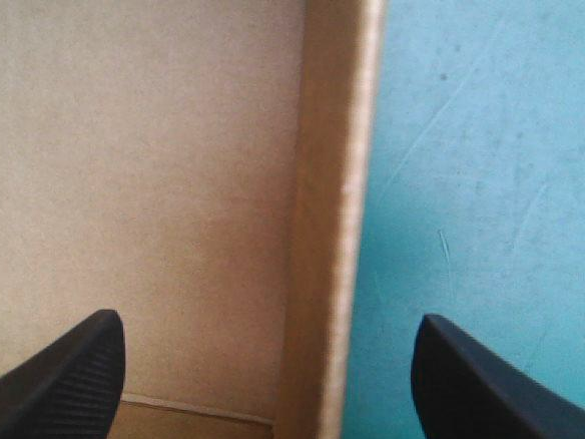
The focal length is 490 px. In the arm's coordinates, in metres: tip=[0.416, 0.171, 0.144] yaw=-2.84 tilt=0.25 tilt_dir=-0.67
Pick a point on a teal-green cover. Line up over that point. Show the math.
Teal-green cover: at (475, 225)
Spot straight below the gripper: (288, 284)
Error right in the image ≈ 0.063 m
Error up in the image ≈ 0.023 m
Image right, in the arm's axes = (cos(yaw), sin(yaw)) = (cos(-2.84), sin(-2.84)) = (-0.955, -0.297)
Image up, in the arm's axes = (-sin(yaw), cos(yaw)) = (0.297, -0.955)
Move = error right × image right + error up × image up = 0.063 × (-0.955, -0.297) + 0.023 × (0.297, -0.955) = (-0.053, -0.041) m
New position = tip + move = (0.416, 0.171) + (-0.053, -0.041) = (0.363, 0.130) m
Distance to move = √((-0.053)² + (-0.041)²) = 0.067 m
Lined up before the move (within 0.02 m)? 0.067 ≥ 0.02, so no
